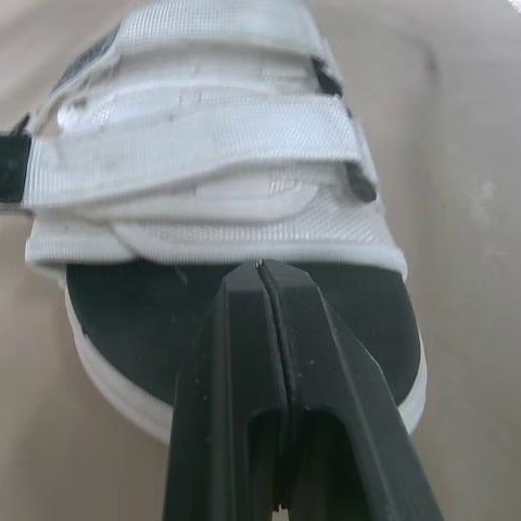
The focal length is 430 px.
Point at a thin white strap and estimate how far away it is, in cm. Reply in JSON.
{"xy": [190, 145], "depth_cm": 11.7}
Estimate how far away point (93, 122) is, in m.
0.132
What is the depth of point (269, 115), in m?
0.122
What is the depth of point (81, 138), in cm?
12.3
